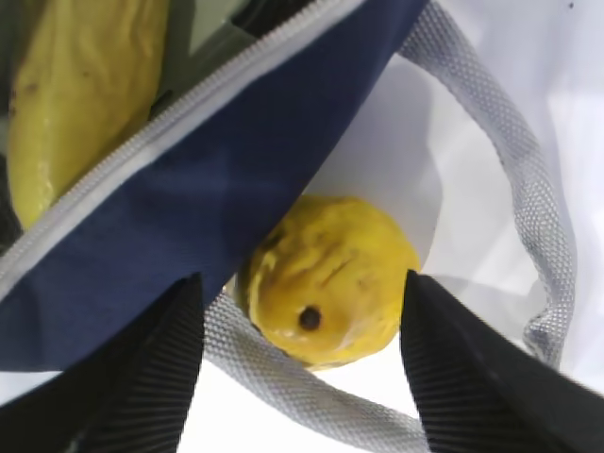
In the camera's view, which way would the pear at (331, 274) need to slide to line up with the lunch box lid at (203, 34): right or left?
left
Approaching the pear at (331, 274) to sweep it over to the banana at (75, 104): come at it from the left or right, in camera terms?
right
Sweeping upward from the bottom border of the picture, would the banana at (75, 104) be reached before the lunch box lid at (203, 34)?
yes
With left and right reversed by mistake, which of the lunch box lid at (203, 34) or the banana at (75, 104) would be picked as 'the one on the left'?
the lunch box lid
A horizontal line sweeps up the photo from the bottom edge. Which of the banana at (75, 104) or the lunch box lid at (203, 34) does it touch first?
the banana
